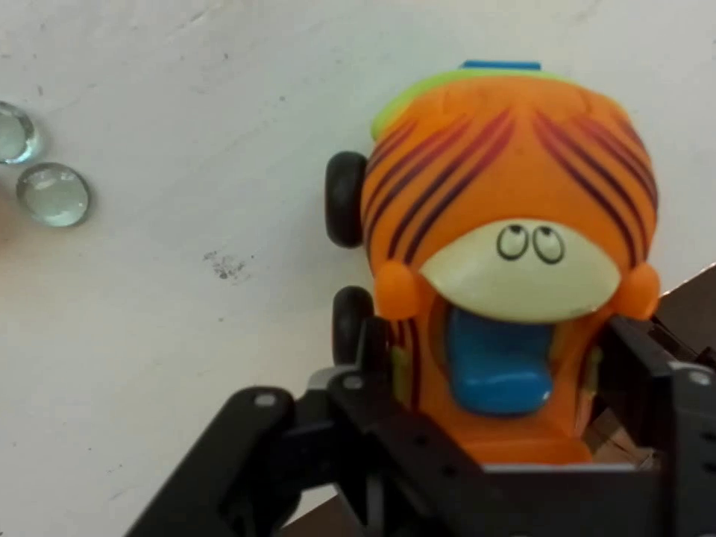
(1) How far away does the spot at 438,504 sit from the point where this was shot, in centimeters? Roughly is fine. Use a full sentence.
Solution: The spot at 438,504 sits 8 cm from the camera.
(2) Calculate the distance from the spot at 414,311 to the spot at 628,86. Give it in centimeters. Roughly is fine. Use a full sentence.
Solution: The distance separating the spot at 414,311 and the spot at 628,86 is roughly 13 cm.
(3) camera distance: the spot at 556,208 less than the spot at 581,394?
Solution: Yes.
